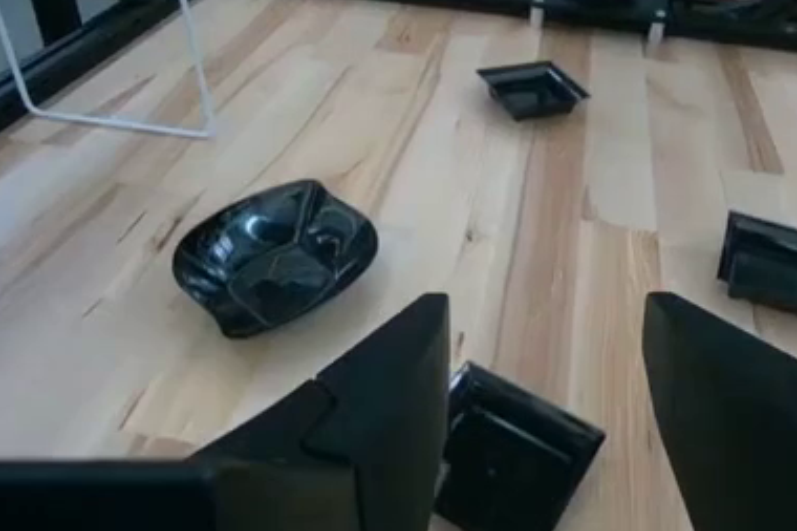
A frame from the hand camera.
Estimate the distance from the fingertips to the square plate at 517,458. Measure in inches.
Around 6.2 in, I'd say.
